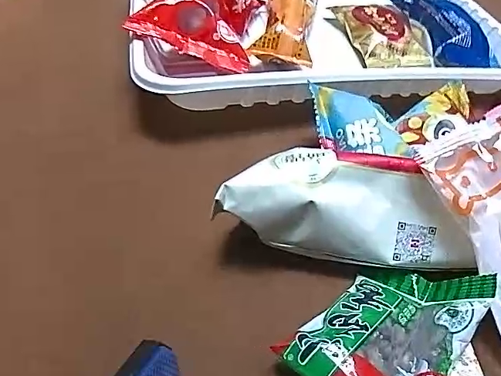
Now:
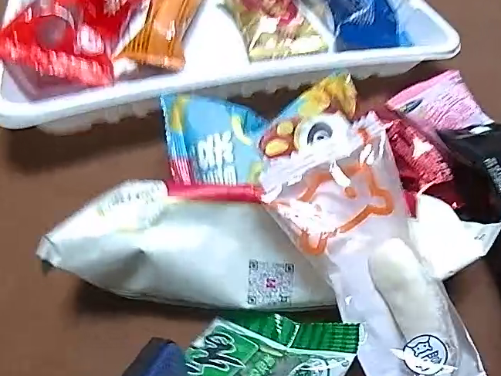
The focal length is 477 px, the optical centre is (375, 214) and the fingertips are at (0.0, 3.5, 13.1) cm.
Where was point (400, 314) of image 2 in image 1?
out of view
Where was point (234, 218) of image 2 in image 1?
[389, 184]
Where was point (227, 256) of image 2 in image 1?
[380, 216]
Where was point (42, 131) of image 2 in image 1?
[180, 107]
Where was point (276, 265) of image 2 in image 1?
[421, 228]
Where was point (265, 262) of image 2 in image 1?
[411, 224]
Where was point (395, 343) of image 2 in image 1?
out of view
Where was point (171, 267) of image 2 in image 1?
[332, 221]
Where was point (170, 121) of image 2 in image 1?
[318, 105]
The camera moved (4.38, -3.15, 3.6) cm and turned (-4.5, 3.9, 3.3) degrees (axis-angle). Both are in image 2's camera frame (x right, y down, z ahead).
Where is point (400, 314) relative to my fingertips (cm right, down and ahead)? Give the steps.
Same point in image 1: out of view, so can't triangulate
Depth ≈ 16.9 cm
Right of the camera = (x − centre x) × depth / focal length = (400 − 375) × 16.9 / 477 = 0.9 cm
Down from the camera = (y − centre y) × depth / focal length = (314 − 214) × 16.9 / 477 = 3.5 cm
Offset = (right, down, depth) − fingertips = (0.9, 3.5, 16.9) − (0.0, 3.5, 13.1) = (0.9, 0.0, 3.8) cm
Is that point where the fingertips would close? no
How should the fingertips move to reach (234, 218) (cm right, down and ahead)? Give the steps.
Same point in image 1: (389, 184)
Lens distortion: small
Corrected for the turn = (389, 184) rotated by (4.5, -3.9, -3.3) degrees = (354, 146)
Shift in x = 354 − 234 = 120 px
Pixels from centre = 354 − 375 = -21 px
Depth = (focal length × move right − pixels from centre × move ahead) / shift = (477 × 4.38 − (-21) × 3.6) / 120 = (2089.26 − (-75.6)) / 120 = 2164.86 / 120 = 18.0 cm
Right of the camera ≈ -5.5 cm
Down from the camera ≈ 0.1 cm
Offset = (right, down, depth) − fingertips = (-5.5, 0.1, 18.0) − (0.0, 3.5, 13.1) = (-5.5, -3.4, 4.9) cm
Is that point where the fingertips would close? no
